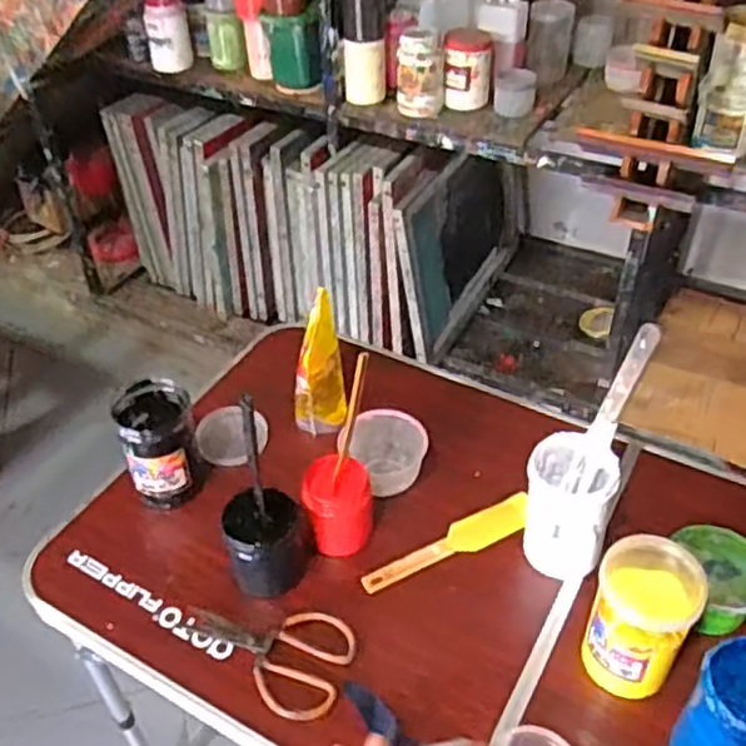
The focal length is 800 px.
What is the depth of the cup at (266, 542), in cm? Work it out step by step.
Endpoints: (266, 487), (266, 599)
Physical size ≈ 12.9 cm
Size in pixels = 599 - 487 = 112 px
Depth = focal length * physical size / size in pixels = 800 * 12.9 / 112 = 92.1 cm
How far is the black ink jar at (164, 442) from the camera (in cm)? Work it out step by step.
Endpoints: (141, 380), (178, 505)
Physical size ≈ 17.0 cm
Size in pixels = sqrt((178 - 141)^2 + (505 - 380)^2) = 130 px
Depth = focal length * physical size / size in pixels = 800 * 17.0 / 130 = 104.6 cm
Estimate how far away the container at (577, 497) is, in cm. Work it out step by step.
Endpoints: (569, 431), (562, 580)
Physical size ≈ 17.5 cm
Size in pixels = sqrt((569 - 562)^2 + (580 - 431)^2) = 149 px
Depth = focal length * physical size / size in pixels = 800 * 17.5 / 149 = 94.0 cm
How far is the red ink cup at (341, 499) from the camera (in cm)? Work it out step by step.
Endpoints: (336, 453), (336, 558)
Physical size ≈ 12.8 cm
Size in pixels = 558 - 453 = 105 px
Depth = focal length * physical size / size in pixels = 800 * 12.8 / 105 = 97.5 cm
